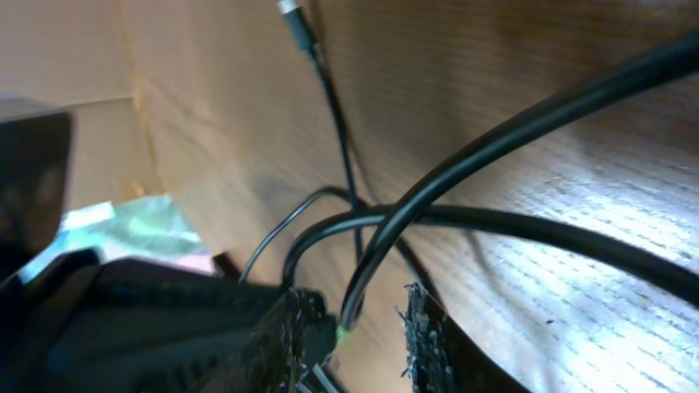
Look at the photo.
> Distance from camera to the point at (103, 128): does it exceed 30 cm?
yes
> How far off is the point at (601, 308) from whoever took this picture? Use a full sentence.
Seen from the camera, the point at (601, 308) lies at a depth of 11.8 cm.
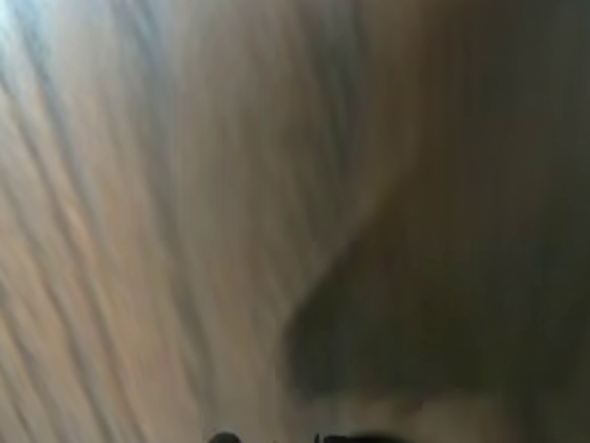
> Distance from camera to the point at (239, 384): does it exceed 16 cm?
no
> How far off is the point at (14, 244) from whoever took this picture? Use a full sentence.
Seen from the camera, the point at (14, 244) lies at a depth of 9.3 cm.
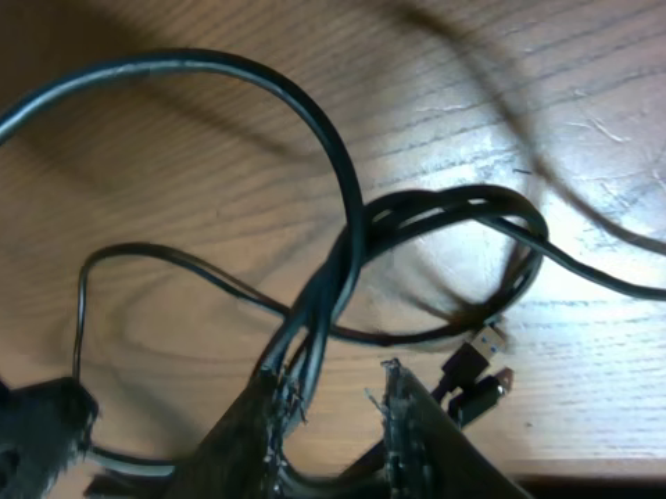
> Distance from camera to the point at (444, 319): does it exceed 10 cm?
yes
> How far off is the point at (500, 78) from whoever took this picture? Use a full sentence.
Seen from the camera, the point at (500, 78) lies at a depth of 15.5 cm.
